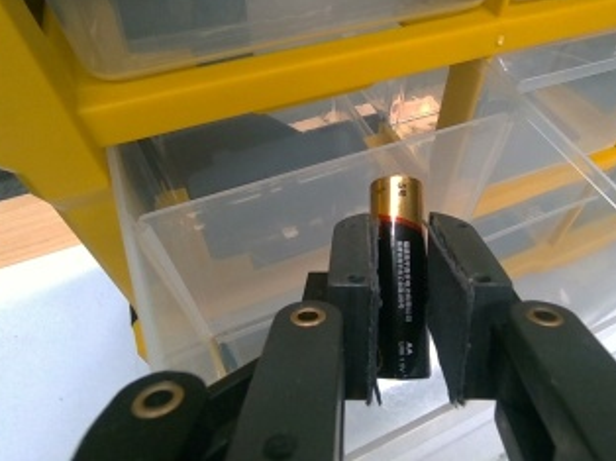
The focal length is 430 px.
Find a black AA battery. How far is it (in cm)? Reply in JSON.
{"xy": [393, 191], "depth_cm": 10.6}
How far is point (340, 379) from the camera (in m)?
0.061
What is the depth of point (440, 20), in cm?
12.7
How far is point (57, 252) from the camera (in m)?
0.322
